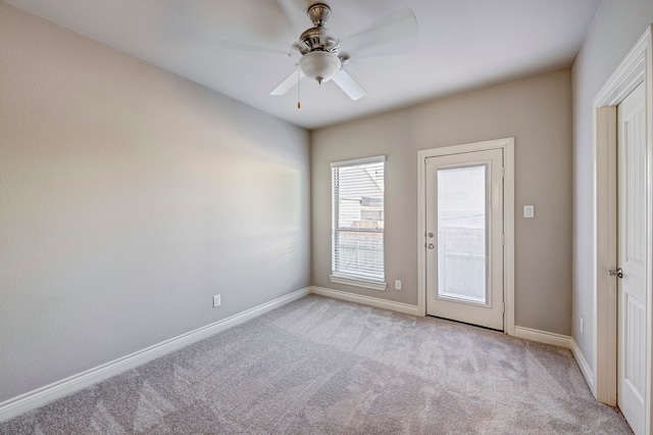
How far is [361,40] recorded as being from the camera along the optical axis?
1.96 metres

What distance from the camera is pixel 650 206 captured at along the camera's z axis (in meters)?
1.26

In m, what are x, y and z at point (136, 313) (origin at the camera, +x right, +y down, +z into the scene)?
(-1.64, 0.83, 2.37)

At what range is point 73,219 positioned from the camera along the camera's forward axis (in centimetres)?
203

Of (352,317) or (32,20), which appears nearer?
(32,20)

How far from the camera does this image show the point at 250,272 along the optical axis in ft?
11.2

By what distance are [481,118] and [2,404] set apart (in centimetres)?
455

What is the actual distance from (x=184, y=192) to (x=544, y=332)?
151 inches

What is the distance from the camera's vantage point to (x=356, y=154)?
3.94 meters

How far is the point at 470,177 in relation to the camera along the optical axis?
309 cm

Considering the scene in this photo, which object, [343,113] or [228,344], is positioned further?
[343,113]

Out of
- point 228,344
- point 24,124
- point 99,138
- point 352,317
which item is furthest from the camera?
point 352,317

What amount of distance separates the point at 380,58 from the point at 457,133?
1351 mm

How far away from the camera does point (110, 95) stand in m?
2.22

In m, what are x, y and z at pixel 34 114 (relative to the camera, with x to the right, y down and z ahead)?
(-1.99, -0.70, 1.87)

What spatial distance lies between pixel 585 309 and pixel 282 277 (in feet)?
10.4

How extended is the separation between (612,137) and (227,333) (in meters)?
3.68

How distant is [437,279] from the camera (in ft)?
10.9

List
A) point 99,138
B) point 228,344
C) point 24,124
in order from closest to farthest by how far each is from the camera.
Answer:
point 24,124
point 99,138
point 228,344

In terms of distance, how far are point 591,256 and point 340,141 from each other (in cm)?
307

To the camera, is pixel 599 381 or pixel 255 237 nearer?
pixel 599 381

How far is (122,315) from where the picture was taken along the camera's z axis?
2281 millimetres

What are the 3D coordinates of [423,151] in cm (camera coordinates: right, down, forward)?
(119, -81, 336)
